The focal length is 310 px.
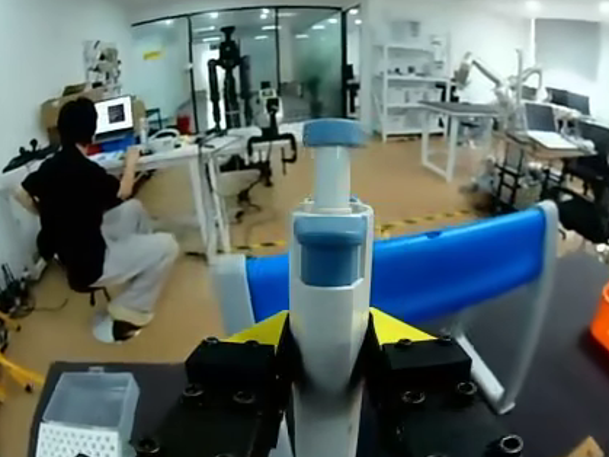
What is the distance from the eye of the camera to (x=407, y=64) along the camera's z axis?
408.1cm

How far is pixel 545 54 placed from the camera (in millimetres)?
3800

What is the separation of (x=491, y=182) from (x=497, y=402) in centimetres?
271.8

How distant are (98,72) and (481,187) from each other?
189.00 inches

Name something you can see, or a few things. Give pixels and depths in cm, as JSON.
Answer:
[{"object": "blue pipette stand", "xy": [442, 271], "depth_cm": 20.8}]

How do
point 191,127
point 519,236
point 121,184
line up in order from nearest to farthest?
1. point 519,236
2. point 121,184
3. point 191,127

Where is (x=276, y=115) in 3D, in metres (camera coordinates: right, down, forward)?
(-0.132, -0.516, 1.355)

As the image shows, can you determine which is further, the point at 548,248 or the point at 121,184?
the point at 121,184

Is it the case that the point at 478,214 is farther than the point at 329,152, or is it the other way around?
the point at 478,214

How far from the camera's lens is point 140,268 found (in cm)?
133.5

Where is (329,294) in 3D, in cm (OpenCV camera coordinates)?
(0.7, 1.9, 8.8)

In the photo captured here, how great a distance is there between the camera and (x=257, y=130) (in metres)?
1.86

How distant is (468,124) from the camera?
4.26 metres

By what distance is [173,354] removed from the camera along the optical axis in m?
1.31

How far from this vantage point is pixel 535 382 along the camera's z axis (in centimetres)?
31.8

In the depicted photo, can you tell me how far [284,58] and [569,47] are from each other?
539.9 centimetres

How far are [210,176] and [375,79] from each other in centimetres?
358.7

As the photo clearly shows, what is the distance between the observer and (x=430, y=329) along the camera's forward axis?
1.465ft
